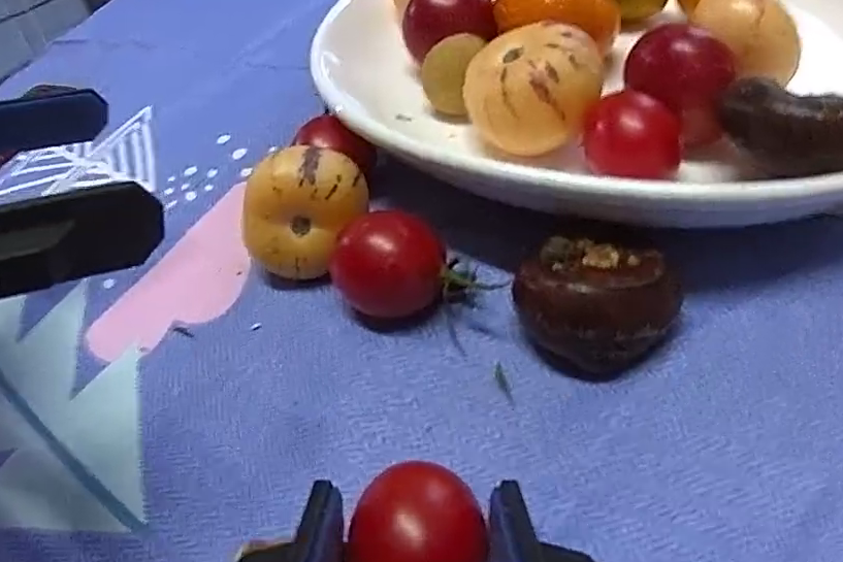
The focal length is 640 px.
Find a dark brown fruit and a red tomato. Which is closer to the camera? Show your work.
Dark brown fruit: at (597, 307), depth: about 13.9 cm
Red tomato: at (414, 554), depth: about 11.2 cm
Compare the depths: 11.2 < 13.9
Closer to the camera: red tomato
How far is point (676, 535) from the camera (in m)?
0.12
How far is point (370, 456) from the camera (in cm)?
15.3
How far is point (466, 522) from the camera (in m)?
0.12
